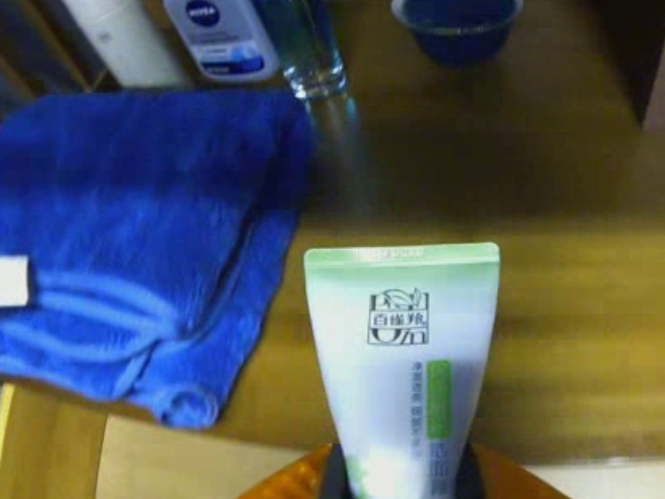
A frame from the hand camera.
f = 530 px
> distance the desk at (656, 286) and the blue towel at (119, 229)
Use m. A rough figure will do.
0.23
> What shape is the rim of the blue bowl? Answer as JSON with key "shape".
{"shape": "round"}
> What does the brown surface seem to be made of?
Wood or wood veneer
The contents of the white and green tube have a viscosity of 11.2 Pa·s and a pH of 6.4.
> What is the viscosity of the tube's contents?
The viscosity of the tube's contents is 11.2 Pa·s.
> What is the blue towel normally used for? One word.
Drying
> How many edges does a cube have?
A cube has 12 edges.
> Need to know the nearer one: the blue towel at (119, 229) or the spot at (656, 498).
blue towel
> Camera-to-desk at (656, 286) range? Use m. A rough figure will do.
0.20
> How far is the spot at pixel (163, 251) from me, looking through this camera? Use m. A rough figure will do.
0.20
